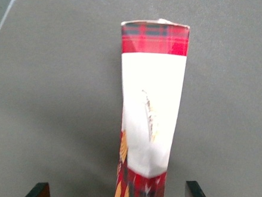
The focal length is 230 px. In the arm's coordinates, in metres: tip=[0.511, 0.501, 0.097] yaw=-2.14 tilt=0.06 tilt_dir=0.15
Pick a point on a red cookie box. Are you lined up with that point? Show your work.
Red cookie box: at (152, 118)
Spot straight below the gripper: (116, 180)
Gap right in the picture ≈ 0.025 m
Gap up in the picture ≈ 0.048 m
Picture right, in the arm's axes = (cos(yaw), sin(yaw)) = (cos(-2.14), sin(-2.14)) = (-0.539, -0.842)
Picture up, in the arm's axes = (-sin(yaw), cos(yaw)) = (0.842, -0.539)
Move = gap right × picture right + gap up × picture up = 0.025 × (-0.539, -0.842) + 0.048 × (0.842, -0.539) = (0.027, -0.047) m
Target = tip + move = (0.511, 0.501) + (0.027, -0.047) = (0.538, 0.454) m
Length of the move = √(0.027² + (-0.047)²) = 0.054 m
Lined up (within 0.02 m)? 0.054 ≥ 0.02, so no
